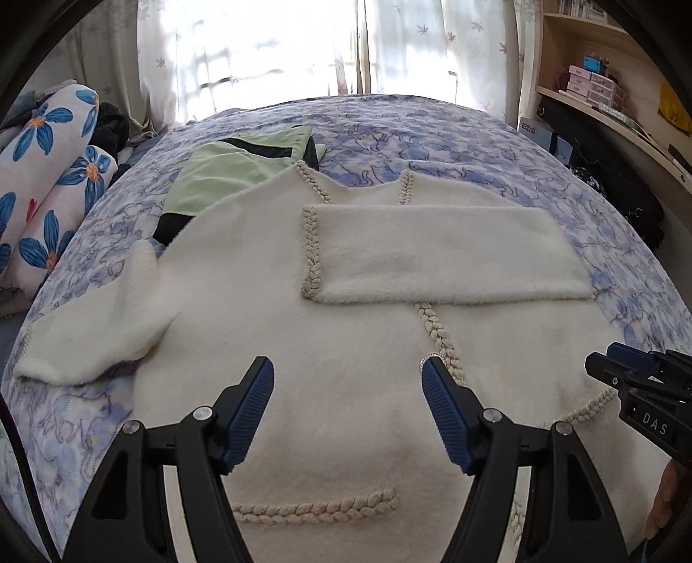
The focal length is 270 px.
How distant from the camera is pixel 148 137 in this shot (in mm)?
854

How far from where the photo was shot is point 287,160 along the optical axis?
1.340ft

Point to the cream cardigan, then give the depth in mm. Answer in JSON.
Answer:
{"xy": [329, 347], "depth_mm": 218}

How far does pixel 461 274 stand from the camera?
0.27m

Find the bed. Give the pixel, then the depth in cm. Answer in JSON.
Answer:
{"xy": [454, 134], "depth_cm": 59.8}

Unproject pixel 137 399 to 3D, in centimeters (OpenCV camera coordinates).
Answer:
(-19.5, 9.9, 17.9)

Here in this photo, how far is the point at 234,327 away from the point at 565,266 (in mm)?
408

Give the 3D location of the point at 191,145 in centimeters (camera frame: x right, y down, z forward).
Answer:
(-47.3, -45.9, 62.7)

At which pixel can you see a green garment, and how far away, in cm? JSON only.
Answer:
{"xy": [229, 173], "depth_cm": 40.2}

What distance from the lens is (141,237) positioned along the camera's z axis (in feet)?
1.22

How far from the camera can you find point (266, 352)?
0.702 feet

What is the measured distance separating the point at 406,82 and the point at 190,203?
1.21 metres

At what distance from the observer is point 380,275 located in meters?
0.27

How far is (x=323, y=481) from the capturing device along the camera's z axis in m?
0.14

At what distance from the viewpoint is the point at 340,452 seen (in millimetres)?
159

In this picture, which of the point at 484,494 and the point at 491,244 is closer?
the point at 484,494

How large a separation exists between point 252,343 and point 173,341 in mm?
84

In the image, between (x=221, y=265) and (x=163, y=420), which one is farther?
(x=221, y=265)

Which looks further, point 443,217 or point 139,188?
point 139,188

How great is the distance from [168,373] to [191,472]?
0.20 meters
